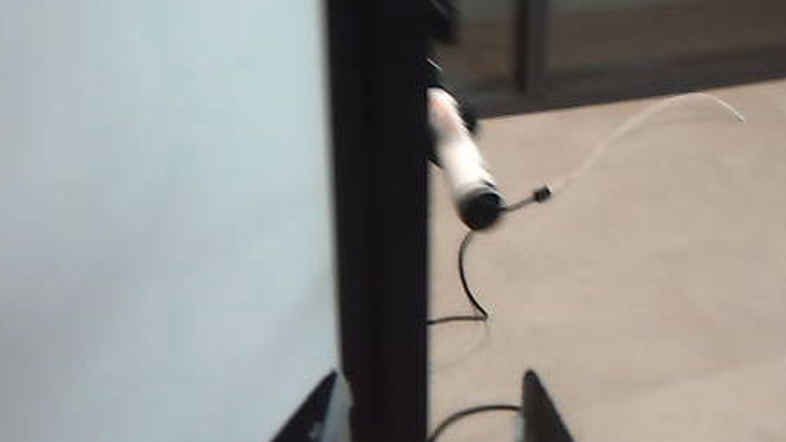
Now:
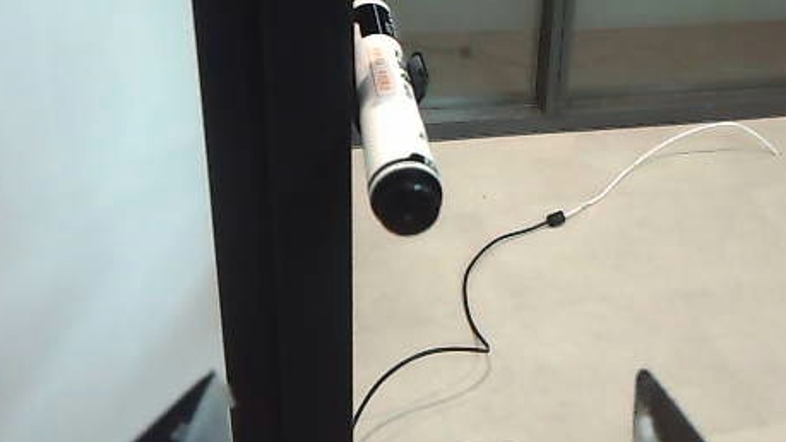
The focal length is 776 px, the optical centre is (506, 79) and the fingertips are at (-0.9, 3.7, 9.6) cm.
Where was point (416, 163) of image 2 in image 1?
[483, 185]
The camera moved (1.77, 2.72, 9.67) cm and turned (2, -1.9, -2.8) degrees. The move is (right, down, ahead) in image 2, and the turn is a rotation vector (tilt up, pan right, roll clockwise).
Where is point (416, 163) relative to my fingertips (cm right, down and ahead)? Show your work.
Match in image 1: (483, 185)
Lens distortion: small
With the camera's turn undone = (483, 185) rotated by (-2, 1.9, 2.8) degrees = (503, 212)
Parallax in x = 503 - 416 = 87 px
Pixels from centre = 503 - 506 = -3 px
Depth = (focal length * move right - pixels from centre * move ahead) / parallax = (776 * 1.77 - (-3) * 9.67) / 87 = (1373.52 - (-29.01)) / 87 = 1402.53 / 87 = 16.1 cm
Right of the camera = (x - centre x) * depth / focal length = (416 - 506) * 16.1 / 776 = -1.9 cm
Down from the camera = (y - centre y) * depth / focal length = (163 - 79) * 16.1 / 776 = 1.7 cm
Offset = (right, down, depth) - fingertips = (-1.9, 1.7, 16.1) - (-0.9, 3.7, 9.6) = (-1.0, -2.0, 6.5) cm
Would closing now pinch that exact spot? no
